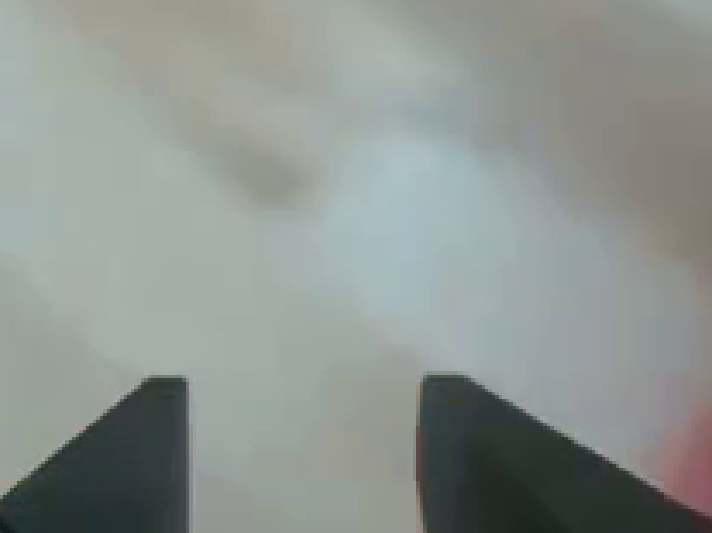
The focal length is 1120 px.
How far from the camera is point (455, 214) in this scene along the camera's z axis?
0.710ft

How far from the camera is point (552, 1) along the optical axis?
8.88 inches

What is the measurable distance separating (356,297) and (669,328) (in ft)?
0.187

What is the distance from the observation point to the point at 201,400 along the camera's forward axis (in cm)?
20.7

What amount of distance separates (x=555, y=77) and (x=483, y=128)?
18mm

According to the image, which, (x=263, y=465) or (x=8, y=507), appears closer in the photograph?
(x=8, y=507)

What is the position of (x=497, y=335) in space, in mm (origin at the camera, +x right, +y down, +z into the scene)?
(25, 13, 213)

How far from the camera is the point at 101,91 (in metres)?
0.217

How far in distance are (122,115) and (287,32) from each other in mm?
37

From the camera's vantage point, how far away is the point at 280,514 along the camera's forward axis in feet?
0.670

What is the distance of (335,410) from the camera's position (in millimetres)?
208

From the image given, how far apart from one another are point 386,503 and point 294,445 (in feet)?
0.064

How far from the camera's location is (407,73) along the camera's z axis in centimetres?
22.1

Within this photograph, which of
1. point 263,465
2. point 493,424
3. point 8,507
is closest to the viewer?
point 8,507

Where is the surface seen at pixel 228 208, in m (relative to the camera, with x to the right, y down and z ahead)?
(-0.025, -0.011, 0.214)

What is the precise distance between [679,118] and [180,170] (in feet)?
0.314

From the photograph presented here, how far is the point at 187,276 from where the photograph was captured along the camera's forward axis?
0.211 metres

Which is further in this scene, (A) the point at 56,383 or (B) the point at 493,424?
(A) the point at 56,383

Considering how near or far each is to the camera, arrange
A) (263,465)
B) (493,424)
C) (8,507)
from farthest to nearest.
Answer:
(263,465) > (493,424) > (8,507)

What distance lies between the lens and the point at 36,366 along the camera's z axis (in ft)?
0.676

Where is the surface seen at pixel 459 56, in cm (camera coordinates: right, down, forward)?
(1.9, -4.1, 22.2)
